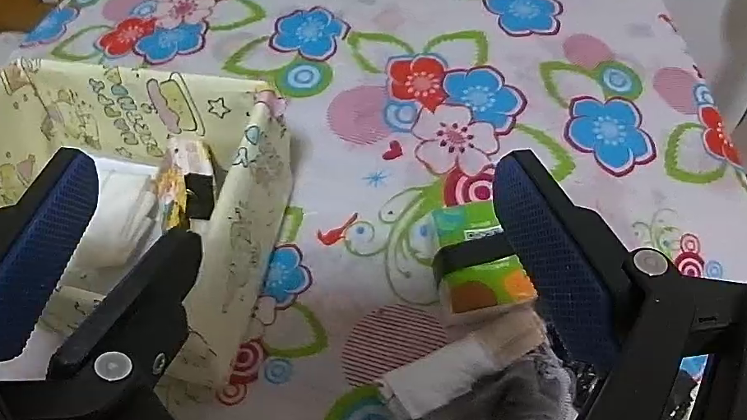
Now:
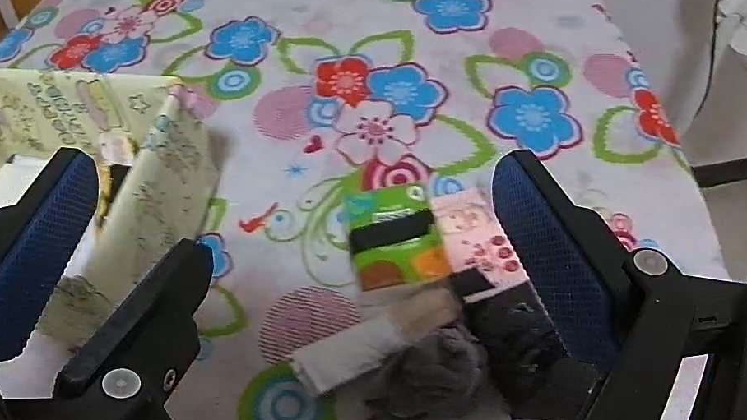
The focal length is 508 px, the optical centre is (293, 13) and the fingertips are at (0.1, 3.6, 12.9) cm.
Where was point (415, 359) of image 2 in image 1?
[518, 389]
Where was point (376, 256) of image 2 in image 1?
[468, 276]
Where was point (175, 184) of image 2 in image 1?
[263, 199]
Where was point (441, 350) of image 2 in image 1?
[539, 378]
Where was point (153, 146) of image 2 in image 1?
[246, 162]
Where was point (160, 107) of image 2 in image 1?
[247, 115]
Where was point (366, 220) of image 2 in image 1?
[457, 238]
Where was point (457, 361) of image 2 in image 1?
[552, 388]
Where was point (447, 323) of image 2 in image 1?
[537, 347]
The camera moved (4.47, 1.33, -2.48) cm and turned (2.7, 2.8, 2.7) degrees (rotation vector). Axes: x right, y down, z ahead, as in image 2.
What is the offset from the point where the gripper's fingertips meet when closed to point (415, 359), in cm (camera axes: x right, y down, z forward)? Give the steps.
Match in image 1: (518, 389)
Lens distortion: too large to triangulate
Depth ~ 18.1 cm
Right of the camera ~ 5.4 cm
Down from the camera ~ 15.3 cm
From the fingertips = (right, down, depth) - fingertips = (5.4, 15.3, 18.1) - (0.1, 3.6, 12.9) = (5.3, 11.7, 5.2) cm
If I closed now, would that point be between the fingertips? no
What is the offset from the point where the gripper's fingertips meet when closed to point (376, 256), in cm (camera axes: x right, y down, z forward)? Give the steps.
Match in image 1: (468, 276)
Lens distortion: too large to triangulate
Depth ~ 26.4 cm
Right of the camera ~ 4.8 cm
Down from the camera ~ 14.0 cm
From the fingertips = (right, down, depth) - fingertips = (4.8, 14.0, 26.4) - (0.1, 3.6, 12.9) = (4.7, 10.4, 13.5) cm
If I closed now, would that point be between the fingertips? no
